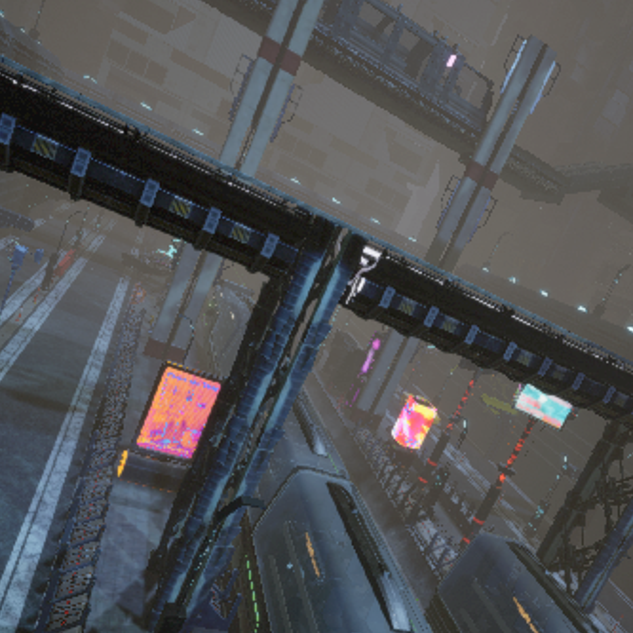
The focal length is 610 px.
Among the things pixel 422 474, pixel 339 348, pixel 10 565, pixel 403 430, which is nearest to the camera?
pixel 10 565

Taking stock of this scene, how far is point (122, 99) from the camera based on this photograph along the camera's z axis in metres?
73.4

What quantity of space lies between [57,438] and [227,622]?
36.9 ft

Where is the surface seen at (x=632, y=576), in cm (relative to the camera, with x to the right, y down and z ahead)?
(1850, 1525, 3181)

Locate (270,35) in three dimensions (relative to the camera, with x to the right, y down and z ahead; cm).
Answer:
(-205, -1478, 3552)

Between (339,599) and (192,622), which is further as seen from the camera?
(192,622)

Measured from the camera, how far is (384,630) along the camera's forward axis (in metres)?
14.1

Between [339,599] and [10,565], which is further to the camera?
[10,565]

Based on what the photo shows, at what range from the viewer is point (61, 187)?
1418cm

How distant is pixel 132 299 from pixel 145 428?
20.7 metres

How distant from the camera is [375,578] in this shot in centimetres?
1334

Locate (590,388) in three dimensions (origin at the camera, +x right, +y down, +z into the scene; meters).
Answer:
(8.39, 2.22, 17.41)

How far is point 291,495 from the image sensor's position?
61.4 ft

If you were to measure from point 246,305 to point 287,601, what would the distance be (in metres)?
28.1

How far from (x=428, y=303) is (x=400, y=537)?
17177 millimetres

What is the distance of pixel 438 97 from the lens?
129 ft

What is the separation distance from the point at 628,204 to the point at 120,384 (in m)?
39.9

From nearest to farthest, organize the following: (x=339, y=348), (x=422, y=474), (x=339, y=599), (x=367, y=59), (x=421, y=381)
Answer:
(x=339, y=599) < (x=422, y=474) < (x=367, y=59) < (x=339, y=348) < (x=421, y=381)

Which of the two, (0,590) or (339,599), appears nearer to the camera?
(339,599)

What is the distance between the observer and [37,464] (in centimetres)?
2256

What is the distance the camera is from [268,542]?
62.2 ft

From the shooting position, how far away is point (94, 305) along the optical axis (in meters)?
44.4

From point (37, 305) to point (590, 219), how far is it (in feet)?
201
